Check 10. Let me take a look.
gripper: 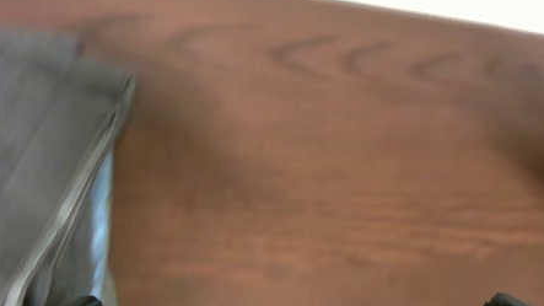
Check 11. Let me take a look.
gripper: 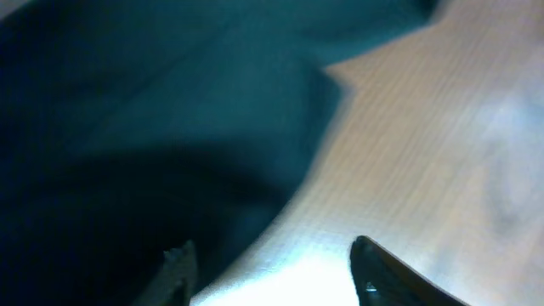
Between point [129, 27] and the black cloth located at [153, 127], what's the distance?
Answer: 2.1 inches
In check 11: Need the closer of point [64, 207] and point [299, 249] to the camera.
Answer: Point [64, 207]
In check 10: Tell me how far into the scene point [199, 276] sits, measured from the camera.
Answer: 13.4 inches
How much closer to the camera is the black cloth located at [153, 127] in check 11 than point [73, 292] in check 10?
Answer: 5.7 inches
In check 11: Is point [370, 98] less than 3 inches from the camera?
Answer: No
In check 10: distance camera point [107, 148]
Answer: 12.6 inches
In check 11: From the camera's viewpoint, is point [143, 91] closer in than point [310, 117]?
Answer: Yes
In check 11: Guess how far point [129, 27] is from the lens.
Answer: 5.4 inches
